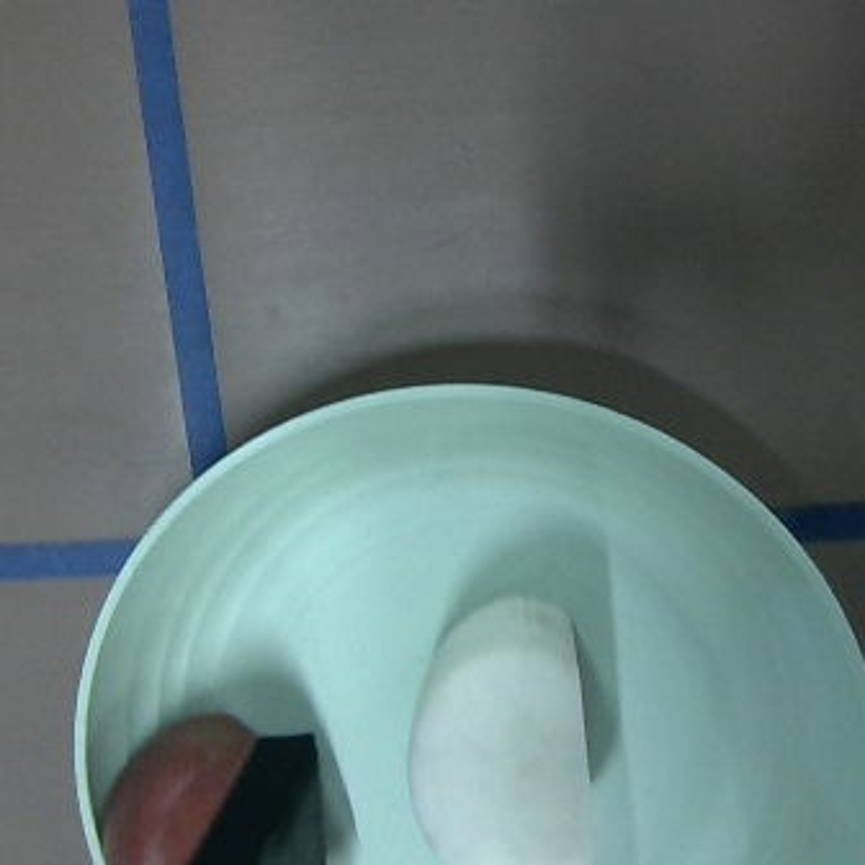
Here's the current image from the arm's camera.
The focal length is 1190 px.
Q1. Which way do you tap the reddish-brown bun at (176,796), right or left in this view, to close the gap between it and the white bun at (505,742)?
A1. right

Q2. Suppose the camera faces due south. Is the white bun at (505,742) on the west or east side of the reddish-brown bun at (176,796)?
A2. west

